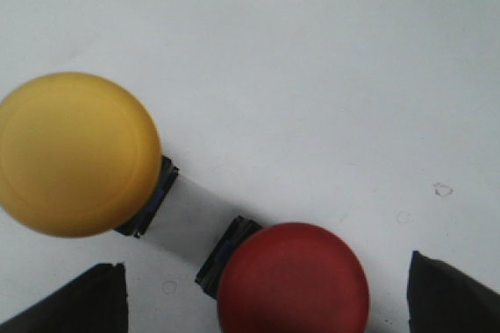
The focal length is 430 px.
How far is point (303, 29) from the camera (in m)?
0.194
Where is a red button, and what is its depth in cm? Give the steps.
Position in the image: (293, 293)
Edge pixels: (217, 302), (368, 302)
Apparent size = 368 - 217 = 151 px
Actual size ~ 3.8 cm
Depth = focal length * actual size / apparent size = 430 * 3.8 / 151 = 10.8 cm
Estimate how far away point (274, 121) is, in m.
0.187
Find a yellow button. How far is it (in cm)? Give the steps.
Position in the image: (75, 152)
Edge pixels: (73, 73), (73, 236)
Apparent size = 236 - 73 = 163 px
Actual size ~ 3.8 cm
Depth = focal length * actual size / apparent size = 430 * 3.8 / 163 = 10.0 cm
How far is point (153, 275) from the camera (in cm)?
17.2
